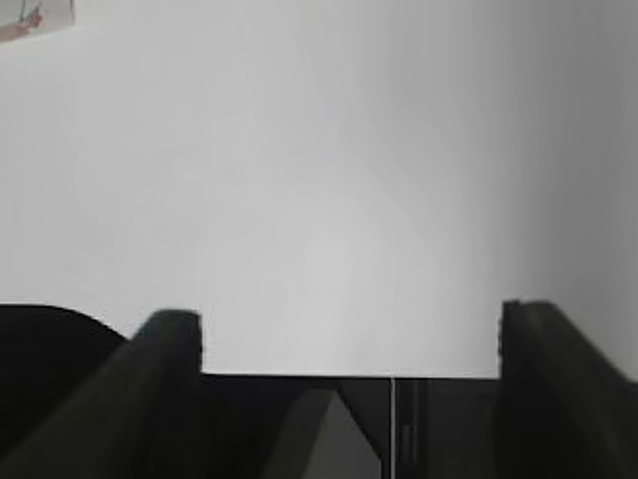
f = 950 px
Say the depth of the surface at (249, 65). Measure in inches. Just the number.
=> 12.7
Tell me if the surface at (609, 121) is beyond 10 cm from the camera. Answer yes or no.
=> yes
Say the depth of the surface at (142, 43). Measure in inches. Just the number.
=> 12.9
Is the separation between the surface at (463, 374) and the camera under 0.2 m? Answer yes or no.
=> no
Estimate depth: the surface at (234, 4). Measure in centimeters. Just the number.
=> 32.1
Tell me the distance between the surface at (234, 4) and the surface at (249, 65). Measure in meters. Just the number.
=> 0.021
